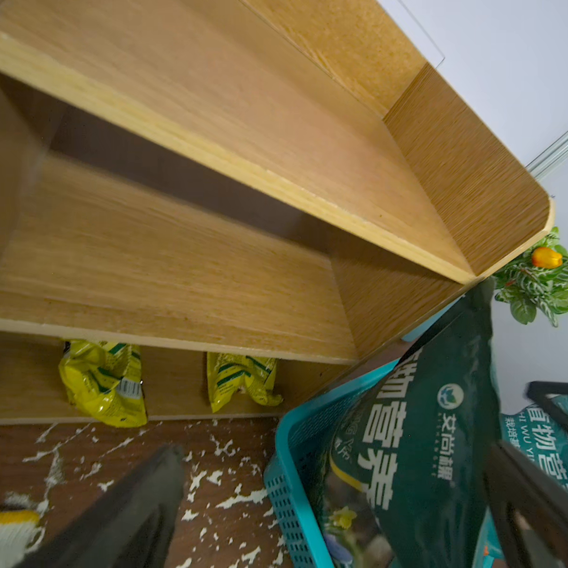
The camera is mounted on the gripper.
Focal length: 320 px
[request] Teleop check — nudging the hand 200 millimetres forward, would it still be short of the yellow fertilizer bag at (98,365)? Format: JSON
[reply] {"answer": false}
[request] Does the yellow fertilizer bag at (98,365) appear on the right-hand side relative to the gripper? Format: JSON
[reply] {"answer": false}
